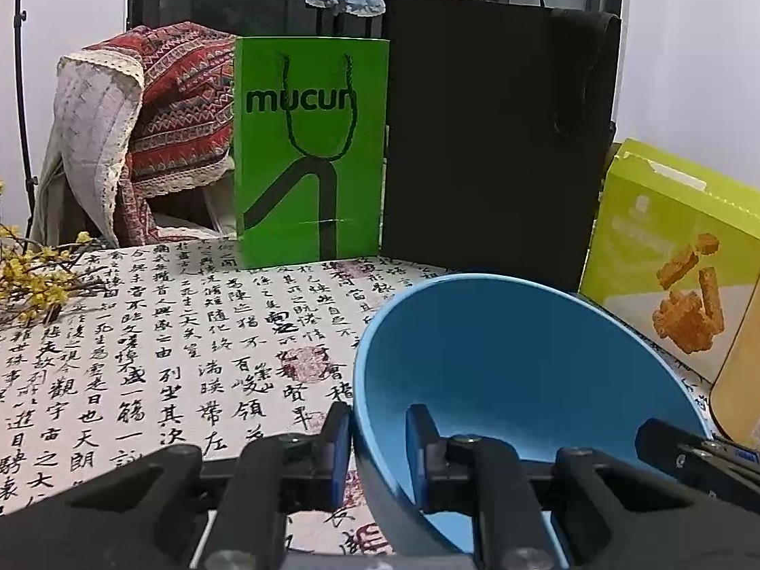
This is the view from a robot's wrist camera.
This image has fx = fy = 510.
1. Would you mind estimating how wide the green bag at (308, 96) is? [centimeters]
My estimate is 18 centimeters.
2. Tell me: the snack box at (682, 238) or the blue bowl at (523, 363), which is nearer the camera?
I'd say the blue bowl.
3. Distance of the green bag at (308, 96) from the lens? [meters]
I'd say 0.55 meters.
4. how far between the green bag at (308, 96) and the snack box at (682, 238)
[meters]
Somewhere around 0.44 meters.
